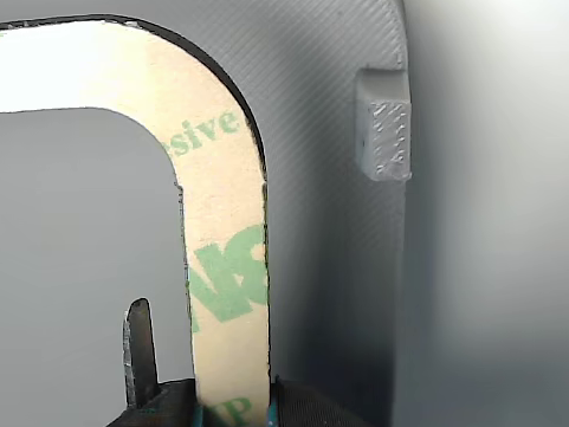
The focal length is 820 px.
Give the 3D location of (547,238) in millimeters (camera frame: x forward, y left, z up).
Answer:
(197, -66, -6)

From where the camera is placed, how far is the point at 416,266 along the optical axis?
204 mm

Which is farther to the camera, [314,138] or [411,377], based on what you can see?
[411,377]

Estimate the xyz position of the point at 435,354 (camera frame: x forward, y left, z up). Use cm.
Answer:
(21.3, -4.1, -3.7)

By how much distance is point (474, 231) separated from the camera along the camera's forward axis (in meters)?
0.199

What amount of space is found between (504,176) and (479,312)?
0.125 feet

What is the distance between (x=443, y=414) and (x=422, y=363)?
1.8cm

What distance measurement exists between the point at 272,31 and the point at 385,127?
1.15 inches

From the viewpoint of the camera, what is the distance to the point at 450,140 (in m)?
0.190

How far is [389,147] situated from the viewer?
11.8 centimetres

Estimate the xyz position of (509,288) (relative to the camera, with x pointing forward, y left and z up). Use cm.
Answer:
(20.3, -5.8, -1.9)

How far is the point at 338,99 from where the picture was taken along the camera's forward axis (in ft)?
0.448

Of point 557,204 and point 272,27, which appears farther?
point 557,204

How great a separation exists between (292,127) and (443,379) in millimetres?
105

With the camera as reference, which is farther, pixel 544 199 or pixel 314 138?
pixel 544 199

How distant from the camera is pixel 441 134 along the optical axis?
190 millimetres

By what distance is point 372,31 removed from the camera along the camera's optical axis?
0.131 m

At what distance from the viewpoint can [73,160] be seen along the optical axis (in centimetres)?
15.3

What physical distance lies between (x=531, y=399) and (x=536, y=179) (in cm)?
6.6

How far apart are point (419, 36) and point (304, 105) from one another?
5.6 centimetres

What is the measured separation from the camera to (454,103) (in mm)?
187
